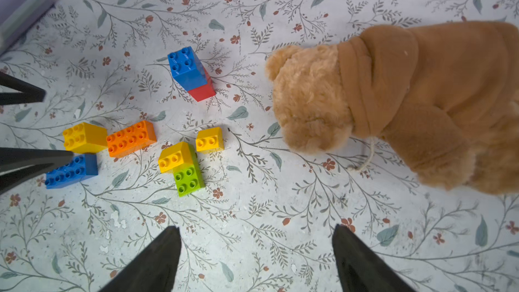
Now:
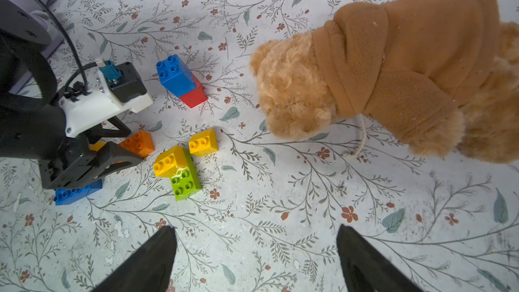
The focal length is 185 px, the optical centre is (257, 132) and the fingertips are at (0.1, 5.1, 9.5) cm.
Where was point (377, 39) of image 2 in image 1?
[406, 69]
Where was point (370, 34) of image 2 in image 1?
[400, 63]
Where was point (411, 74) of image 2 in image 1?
[432, 109]
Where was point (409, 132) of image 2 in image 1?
[422, 164]
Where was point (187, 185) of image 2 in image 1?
[191, 183]
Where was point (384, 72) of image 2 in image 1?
[406, 103]
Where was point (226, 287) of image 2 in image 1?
[224, 284]
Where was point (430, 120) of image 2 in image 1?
[445, 156]
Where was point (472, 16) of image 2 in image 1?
[498, 61]
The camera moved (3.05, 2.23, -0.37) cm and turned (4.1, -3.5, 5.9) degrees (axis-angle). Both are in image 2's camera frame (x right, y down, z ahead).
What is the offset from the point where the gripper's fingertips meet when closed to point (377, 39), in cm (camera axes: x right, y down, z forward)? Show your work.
Match in image 1: (406, 69)
Lens distortion: small
Without the rotation = (406, 69) rotated by (-4.1, 3.5, -5.9) degrees = (415, 65)
Shift in x = 415 - 377 = 38 px
Pixels from centre = 415 - 257 = 158 px
Depth = (focal length × move right - pixels from centre × move ahead) / shift = (185 × 3.05 - 158 × (-0.37)) / 38 = (564.25 - (-58.46)) / 38 = 622.71 / 38 = 16.4 cm
Right of the camera ≈ 10.7 cm
Down from the camera ≈ -7.7 cm
Offset = (right, down, depth) - fingertips = (10.7, -7.7, 16.4) - (0.1, 5.1, 9.5) = (10.6, -12.8, 6.9) cm
Between the fingers? no
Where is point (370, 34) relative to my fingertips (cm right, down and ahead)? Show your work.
Match in image 1: (400, 63)
Lens distortion: small
Without the rotation = (400, 63) rotated by (-4.1, 3.5, -5.9) degrees = (407, 60)
Shift in x = 407 - 370 = 37 px
Pixels from centre = 407 - 257 = 150 px
Depth = (focal length × move right - pixels from centre × move ahead) / shift = (185 × 3.05 - 150 × (-0.37)) / 37 = (564.25 - (-55.5)) / 37 = 619.75 / 37 = 16.8 cm
Right of the camera ≈ 10.3 cm
Down from the camera ≈ -8.3 cm
Offset = (right, down, depth) - fingertips = (10.3, -8.3, 16.8) - (0.1, 5.1, 9.5) = (10.2, -13.4, 7.3) cm
Between the fingers? no
